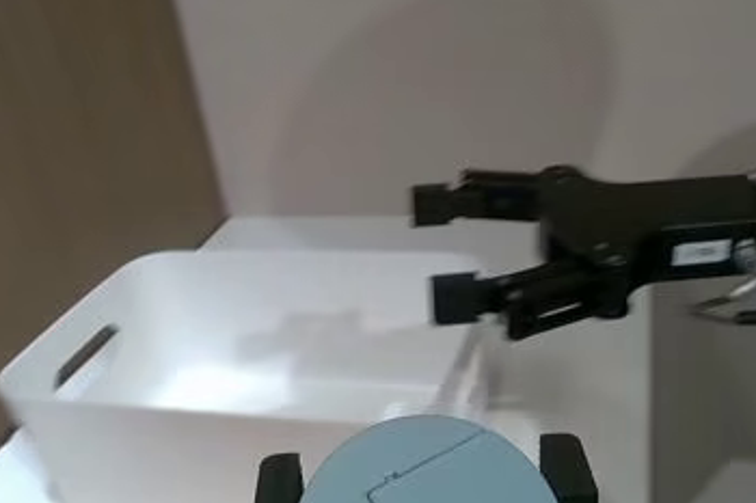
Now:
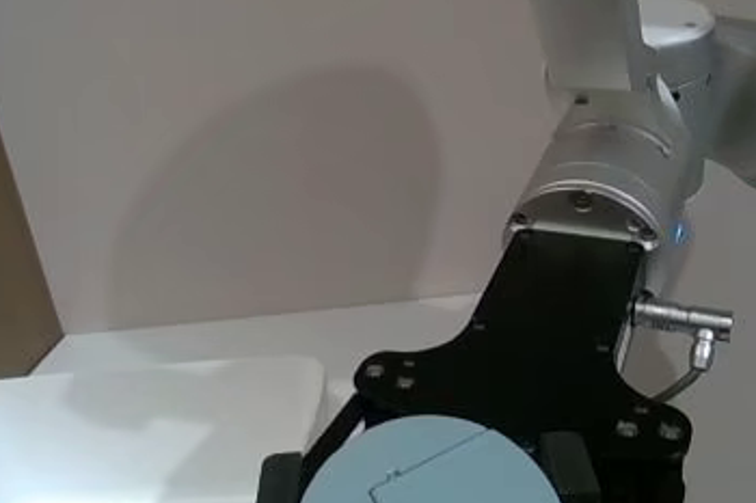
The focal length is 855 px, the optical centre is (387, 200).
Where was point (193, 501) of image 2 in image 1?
[339, 383]
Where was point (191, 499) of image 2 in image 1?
[337, 381]
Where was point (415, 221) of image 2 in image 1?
[578, 129]
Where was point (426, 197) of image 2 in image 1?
[591, 106]
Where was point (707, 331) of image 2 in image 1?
moved
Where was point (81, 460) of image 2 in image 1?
[243, 332]
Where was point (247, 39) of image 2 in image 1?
out of view
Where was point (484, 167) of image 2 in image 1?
[656, 78]
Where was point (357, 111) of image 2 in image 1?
[527, 13]
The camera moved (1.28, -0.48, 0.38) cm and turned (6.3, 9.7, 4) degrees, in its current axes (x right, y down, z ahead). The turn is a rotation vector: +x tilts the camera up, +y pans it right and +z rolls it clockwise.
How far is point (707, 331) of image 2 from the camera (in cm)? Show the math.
In image 1: it moved, so can't triangulate
Depth by eye: about 25.8 cm
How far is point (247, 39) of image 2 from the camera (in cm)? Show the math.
In image 1: out of view, so can't triangulate
Depth by eye: about 81.6 cm
